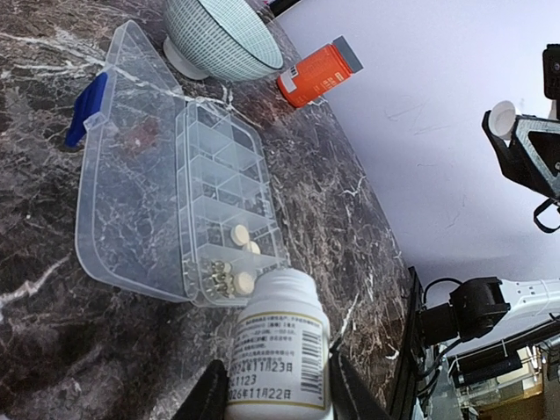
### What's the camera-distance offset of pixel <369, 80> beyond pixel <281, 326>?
roughly 530 millimetres

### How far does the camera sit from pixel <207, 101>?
roughly 221 millimetres

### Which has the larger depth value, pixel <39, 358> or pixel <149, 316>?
pixel <149, 316>

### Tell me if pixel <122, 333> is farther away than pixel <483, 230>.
no

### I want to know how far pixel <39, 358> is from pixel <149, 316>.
roughly 51 millimetres

